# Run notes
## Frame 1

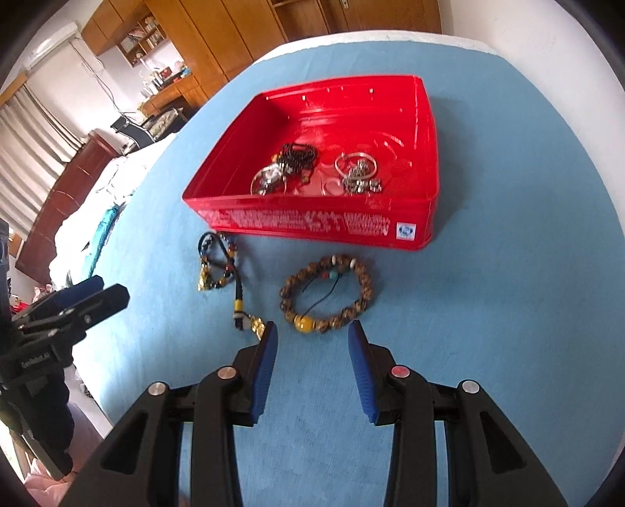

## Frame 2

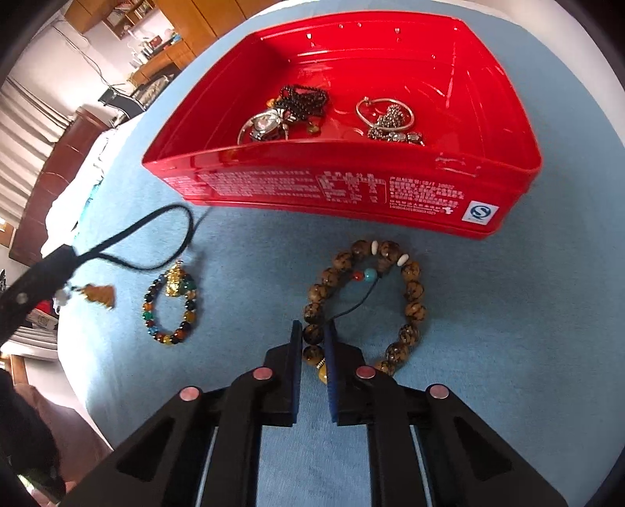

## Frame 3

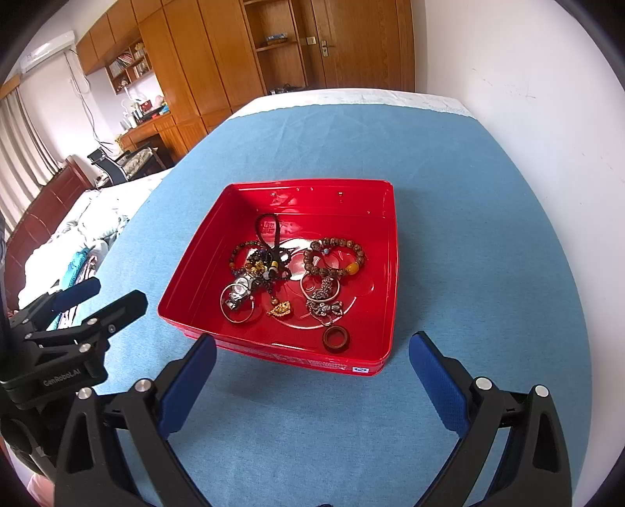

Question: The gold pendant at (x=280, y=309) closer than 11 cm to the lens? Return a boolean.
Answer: False

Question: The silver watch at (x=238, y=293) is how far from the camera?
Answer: 27.7 cm.

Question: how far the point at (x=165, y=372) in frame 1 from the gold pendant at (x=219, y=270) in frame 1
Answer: That's roughly 13.4 cm.

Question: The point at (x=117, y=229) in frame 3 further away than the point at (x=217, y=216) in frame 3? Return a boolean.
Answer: True

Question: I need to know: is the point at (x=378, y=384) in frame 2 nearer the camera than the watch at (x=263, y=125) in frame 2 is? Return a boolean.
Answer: True

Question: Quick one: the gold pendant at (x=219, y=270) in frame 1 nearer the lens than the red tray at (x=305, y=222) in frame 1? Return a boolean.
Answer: False

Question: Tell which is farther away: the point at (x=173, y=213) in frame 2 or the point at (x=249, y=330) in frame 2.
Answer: the point at (x=173, y=213) in frame 2

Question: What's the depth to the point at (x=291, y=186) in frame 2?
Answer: Somewhere near 12.5 cm.

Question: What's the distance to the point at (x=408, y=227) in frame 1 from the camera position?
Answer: Approximately 16.8 cm.

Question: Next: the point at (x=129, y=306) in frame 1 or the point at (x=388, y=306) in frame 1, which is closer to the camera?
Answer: The point at (x=388, y=306) in frame 1 is closer to the camera.

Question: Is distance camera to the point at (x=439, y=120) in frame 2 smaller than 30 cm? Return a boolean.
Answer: True

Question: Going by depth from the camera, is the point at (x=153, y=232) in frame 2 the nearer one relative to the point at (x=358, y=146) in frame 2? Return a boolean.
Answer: False

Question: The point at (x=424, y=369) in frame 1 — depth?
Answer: The camera is 15.1 cm from the point at (x=424, y=369) in frame 1.

